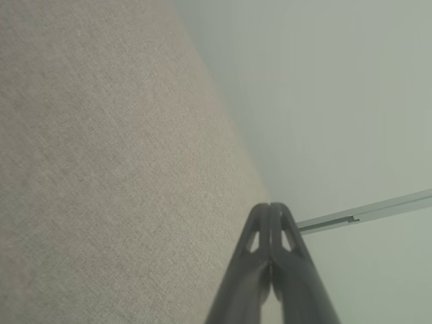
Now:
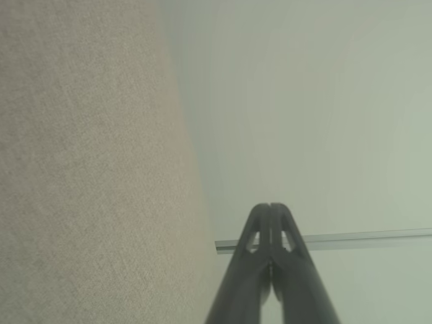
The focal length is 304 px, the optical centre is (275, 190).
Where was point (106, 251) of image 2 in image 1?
[177, 248]
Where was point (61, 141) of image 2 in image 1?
[114, 158]
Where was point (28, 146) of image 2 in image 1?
[86, 168]
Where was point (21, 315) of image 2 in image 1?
[114, 312]
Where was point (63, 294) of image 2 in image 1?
[146, 290]
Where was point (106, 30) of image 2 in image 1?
[131, 49]
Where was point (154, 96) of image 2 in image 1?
[191, 98]
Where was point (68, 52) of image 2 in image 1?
[101, 78]
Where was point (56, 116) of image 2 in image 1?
[105, 137]
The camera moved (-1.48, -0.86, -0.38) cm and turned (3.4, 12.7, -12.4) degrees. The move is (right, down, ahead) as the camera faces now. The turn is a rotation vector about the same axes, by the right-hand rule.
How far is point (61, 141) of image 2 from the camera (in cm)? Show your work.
Match in image 1: (114, 158)
Lens distortion: too large to triangulate
Depth ≈ 18.3 cm
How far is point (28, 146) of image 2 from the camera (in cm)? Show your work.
Match in image 1: (86, 168)
Lens distortion: too large to triangulate
Depth ≈ 15.8 cm
